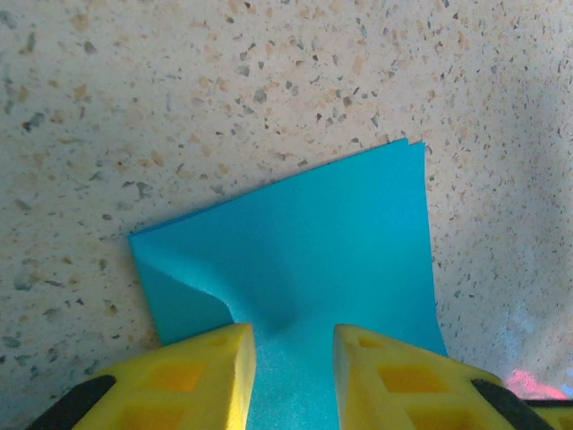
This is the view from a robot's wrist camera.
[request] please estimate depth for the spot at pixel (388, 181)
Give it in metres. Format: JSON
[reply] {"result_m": 0.116}
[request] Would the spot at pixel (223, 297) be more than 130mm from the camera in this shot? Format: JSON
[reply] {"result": false}
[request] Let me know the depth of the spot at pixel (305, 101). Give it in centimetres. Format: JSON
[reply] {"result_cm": 9.5}
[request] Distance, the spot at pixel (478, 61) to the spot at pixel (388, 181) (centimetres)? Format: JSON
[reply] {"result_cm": 6.8}
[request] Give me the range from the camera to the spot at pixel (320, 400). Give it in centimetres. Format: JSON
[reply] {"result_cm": 11.2}
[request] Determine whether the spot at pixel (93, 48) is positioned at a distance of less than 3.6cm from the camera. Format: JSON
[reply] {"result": false}
